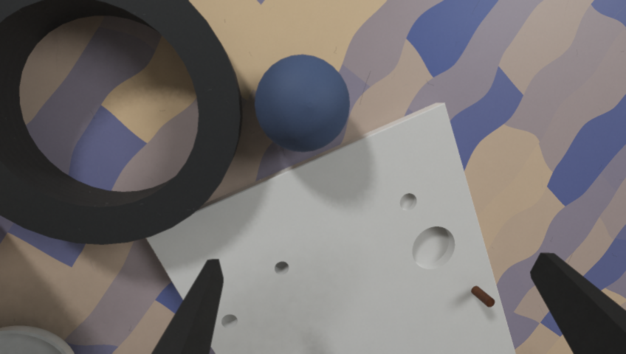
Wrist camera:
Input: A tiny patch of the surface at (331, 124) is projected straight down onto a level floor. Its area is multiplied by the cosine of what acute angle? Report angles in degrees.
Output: 37°
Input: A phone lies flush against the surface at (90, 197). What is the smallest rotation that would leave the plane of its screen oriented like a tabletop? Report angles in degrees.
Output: 90°
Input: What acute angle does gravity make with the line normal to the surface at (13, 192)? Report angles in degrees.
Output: 0°
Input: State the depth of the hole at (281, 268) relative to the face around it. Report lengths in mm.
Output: 7 mm
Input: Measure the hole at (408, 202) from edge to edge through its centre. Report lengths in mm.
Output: 9 mm
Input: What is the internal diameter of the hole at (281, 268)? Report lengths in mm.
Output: 7 mm
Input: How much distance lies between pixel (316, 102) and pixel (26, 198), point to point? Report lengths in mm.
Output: 116 mm
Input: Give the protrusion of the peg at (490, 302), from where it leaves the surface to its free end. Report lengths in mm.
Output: 13 mm
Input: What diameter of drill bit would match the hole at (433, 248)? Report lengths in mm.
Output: 25 mm
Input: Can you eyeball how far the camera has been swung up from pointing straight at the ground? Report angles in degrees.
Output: 16°
